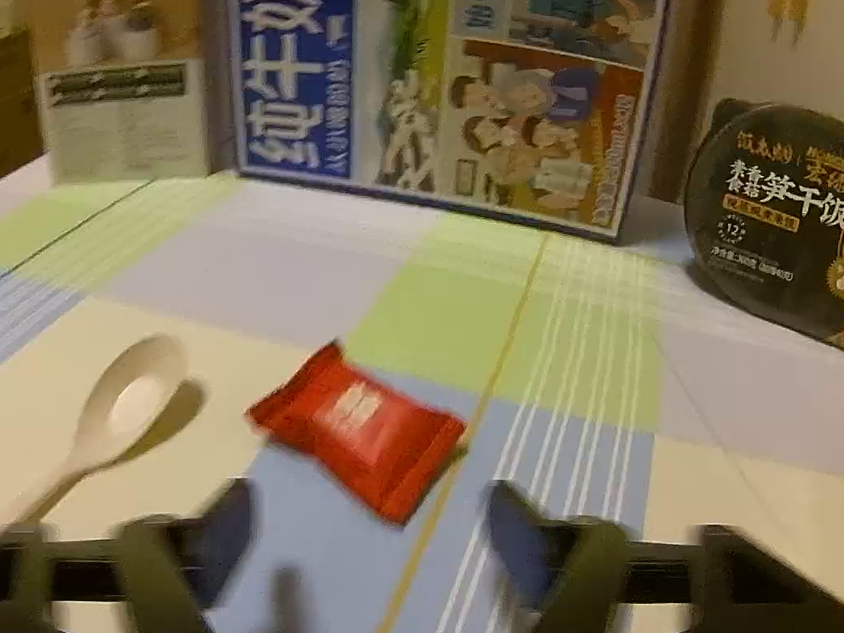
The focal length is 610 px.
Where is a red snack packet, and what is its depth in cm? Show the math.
Pixel: (382, 442)
Opposite edges: (286, 382), (434, 476)
Size in the image = sqrt((434 - 286)^2 + (476 - 382)^2) = 175 px
Physical size ≈ 6.2 cm
Depth = focal length * physical size / size in the image = 610 * 6.2 / 175 = 21.6 cm
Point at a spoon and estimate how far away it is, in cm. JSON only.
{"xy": [139, 384], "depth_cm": 23.5}
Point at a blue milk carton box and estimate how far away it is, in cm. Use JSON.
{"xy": [441, 36], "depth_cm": 32.2}
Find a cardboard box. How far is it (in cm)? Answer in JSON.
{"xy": [126, 18], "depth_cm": 34.5}
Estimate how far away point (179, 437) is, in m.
0.225
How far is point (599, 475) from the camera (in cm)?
21.5
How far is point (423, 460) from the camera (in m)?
0.205
